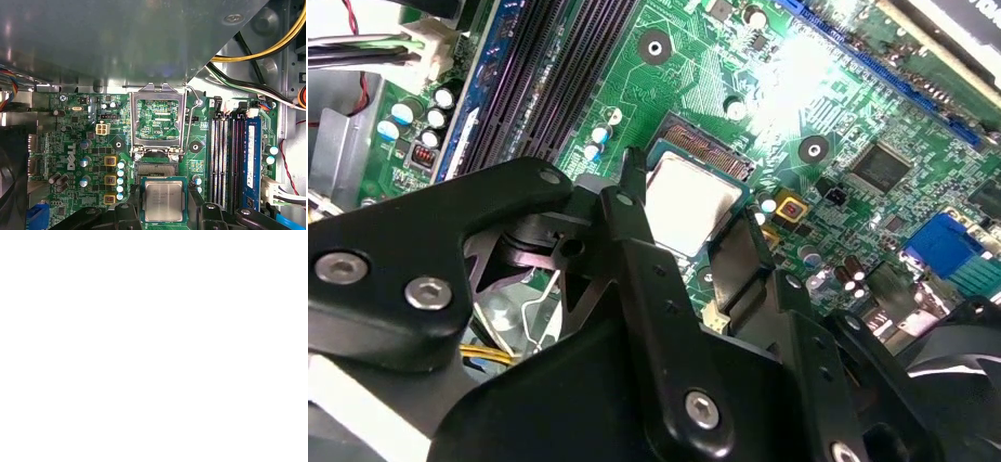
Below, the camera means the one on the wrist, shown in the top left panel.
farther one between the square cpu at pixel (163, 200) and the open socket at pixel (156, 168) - The open socket.
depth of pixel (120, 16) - 5.8 centimetres.
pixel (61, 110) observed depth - 18.6 centimetres.
